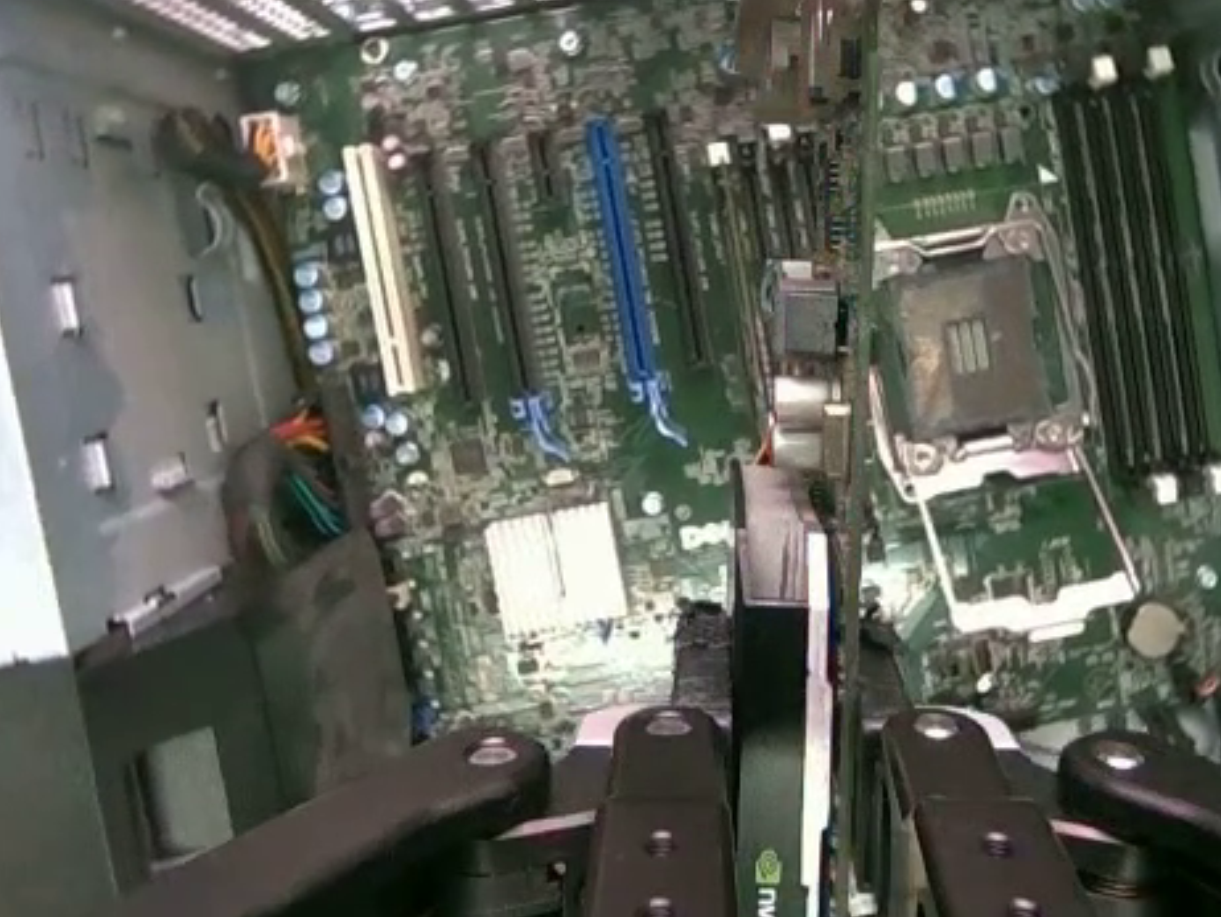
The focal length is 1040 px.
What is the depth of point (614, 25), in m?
0.36
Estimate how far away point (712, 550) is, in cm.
37.3
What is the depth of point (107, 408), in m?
0.26
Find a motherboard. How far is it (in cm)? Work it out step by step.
Location: (556, 239)
Opposite edges: (341, 464), (1201, 257)
Apparent size = sqrt((1201 - 341)^2 + (464 - 257)^2) = 885 px
Actual size: about 31.2 cm
Distance = focal length * actual size / apparent size = 1040 * 31.2 / 885 = 36.7 cm
